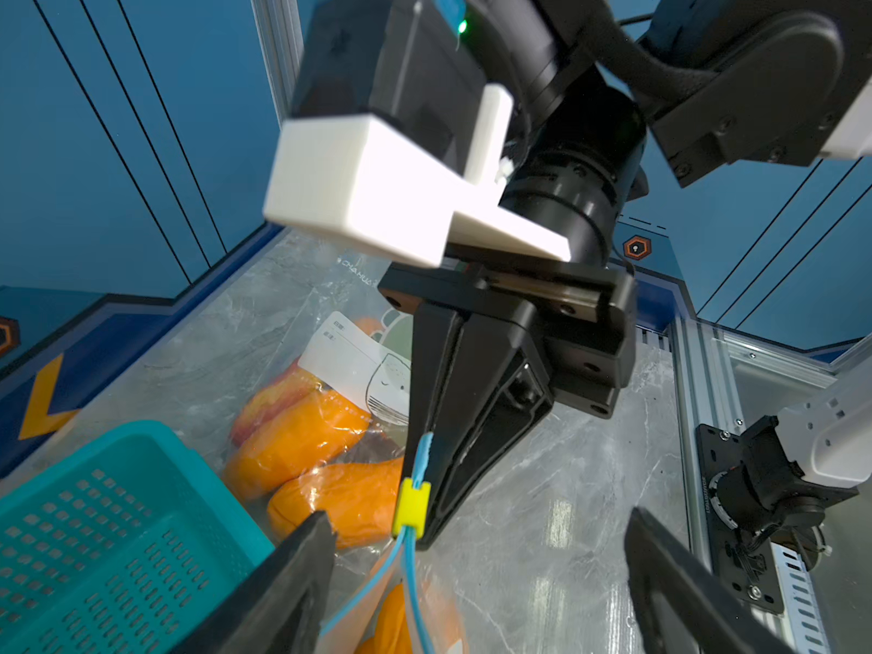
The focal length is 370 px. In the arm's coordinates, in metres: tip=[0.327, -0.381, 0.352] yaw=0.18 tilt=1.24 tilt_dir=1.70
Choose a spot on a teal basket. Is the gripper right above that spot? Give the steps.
Teal basket: pixel (119, 546)
Spot straight below the gripper: (428, 648)
Error right in the picture: about -0.293 m
Error up in the picture: about 0.065 m
Picture right, in the arm's axes = (cos(yaw), sin(yaw)) = (cos(0.18), sin(0.18)) = (0.984, 0.179)
Picture up, in the arm's axes = (-sin(yaw), cos(yaw)) = (-0.179, 0.984)
Move = error right * picture right + error up * picture up = -0.293 * (0.984, 0.179) + 0.065 * (-0.179, 0.984) = (-0.300, 0.012) m
Goal = tip + move = (0.327, -0.381) + (-0.300, 0.012) = (0.027, -0.369) m
Distance to move = sqrt((-0.300)^2 + 0.012^2) = 0.300 m
Lined up (within 0.02 m)? 0.300 >= 0.02, so no
